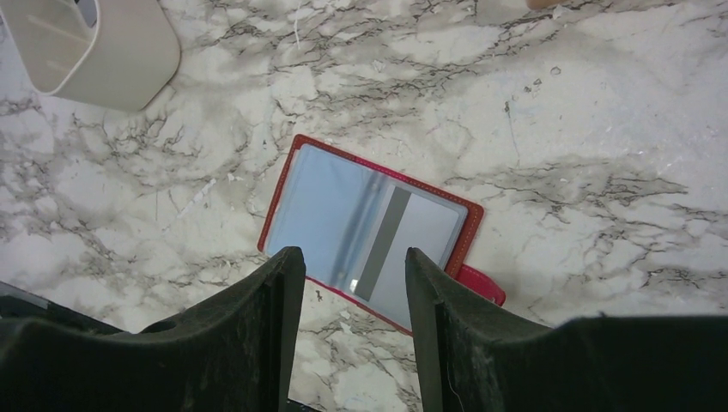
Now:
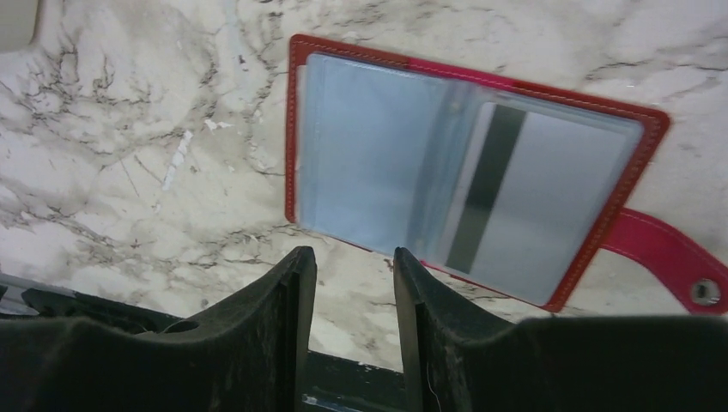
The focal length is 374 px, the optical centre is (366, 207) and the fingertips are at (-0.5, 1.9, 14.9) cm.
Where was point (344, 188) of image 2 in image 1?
[301, 227]
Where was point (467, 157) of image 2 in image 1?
[376, 217]
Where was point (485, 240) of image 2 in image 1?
[380, 277]
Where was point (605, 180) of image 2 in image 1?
[447, 242]
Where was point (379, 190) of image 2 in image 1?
[322, 233]
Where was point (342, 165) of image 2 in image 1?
[304, 211]
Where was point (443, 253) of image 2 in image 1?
[354, 284]
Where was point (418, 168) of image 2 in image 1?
[348, 221]
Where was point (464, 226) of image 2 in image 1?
[369, 265]
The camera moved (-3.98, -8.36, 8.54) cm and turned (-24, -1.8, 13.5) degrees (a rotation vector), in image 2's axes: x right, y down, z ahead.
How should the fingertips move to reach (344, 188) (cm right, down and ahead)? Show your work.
Same point in image 1: (301, 227)
Lens distortion: small
With the camera's turn undone = (301, 227) rotated by (24, 1.8, -13.5) degrees = (297, 80)
Disparity in y = 80 - 188 = -108 px
Pixels from centre = 80 - 207 = -127 px
Depth = (focal length * move down - pixels from centre * move ahead) / disparity = (374 * (-8.36) - (-127) * 8.54) / (-108) = (-3126.64 - (-1084.58)) / (-108) = -2042.06 / (-108) = 18.9 cm
Right of the camera = (x - centre x) * depth / focal length = (344 - 366) * 18.9 / 374 = -1.1 cm
Down from the camera = (y - centre y) * depth / focal length = (188 - 207) * 18.9 / 374 = -1.0 cm
Offset = (right, down, depth) - fingertips = (-1.1, -1.0, 18.9) - (-0.5, 1.9, 14.9) = (-0.6, -2.9, 4.0) cm
Between the fingers? no
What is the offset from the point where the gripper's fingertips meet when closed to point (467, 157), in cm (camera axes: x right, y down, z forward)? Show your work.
Same point in image 1: (376, 217)
Lens distortion: small
With the camera's turn undone = (376, 217) rotated by (24, 1.8, -13.5) degrees = (372, 49)
Disparity in y = 49 - 157 = -108 px
Pixels from centre = 49 - 207 = -158 px
Depth = (focal length * move down - pixels from centre * move ahead) / disparity = (374 * (-8.36) - (-158) * 8.54) / (-108) = (-3126.64 - (-1349.32)) / (-108) = -1777.32 / (-108) = 16.5 cm
Right of the camera = (x - centre x) * depth / focal length = (467 - 366) * 16.5 / 374 = 4.5 cm
Down from the camera = (y - centre y) * depth / focal length = (157 - 207) * 16.5 / 374 = -2.2 cm
Offset = (right, down, depth) - fingertips = (4.5, -2.2, 16.5) - (-0.5, 1.9, 14.9) = (5.0, -4.1, 1.6) cm
Between the fingers? no
